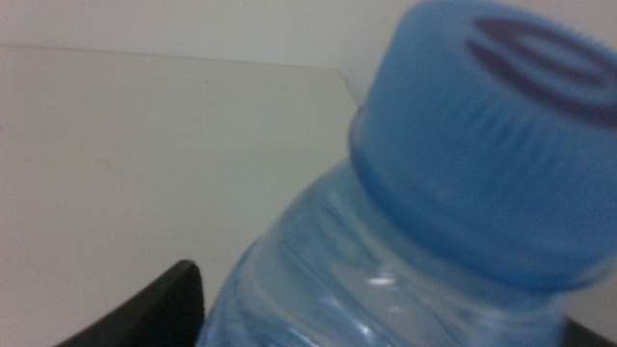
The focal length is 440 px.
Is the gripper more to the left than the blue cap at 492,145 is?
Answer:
yes
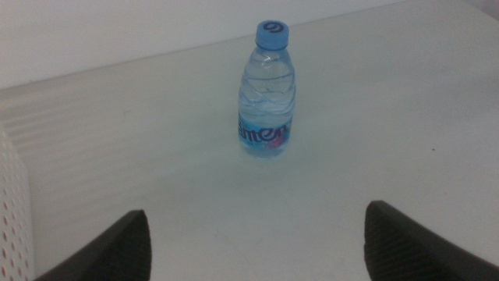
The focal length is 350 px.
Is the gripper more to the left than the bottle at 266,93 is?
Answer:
yes
